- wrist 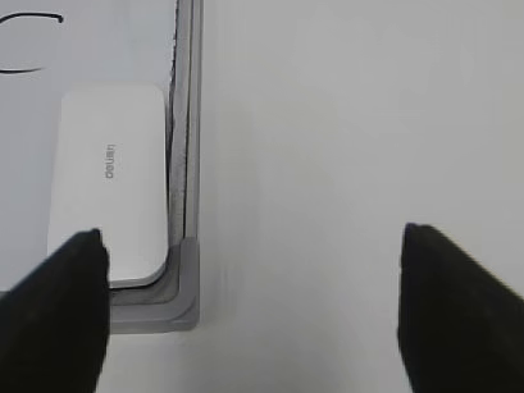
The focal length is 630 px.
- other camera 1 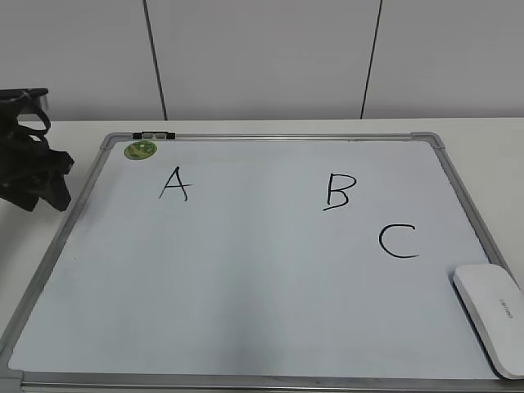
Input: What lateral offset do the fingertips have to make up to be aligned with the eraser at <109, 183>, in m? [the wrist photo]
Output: I need to move sideways to line up with the eraser at <109, 183>, and the move is 0.072 meters to the left.
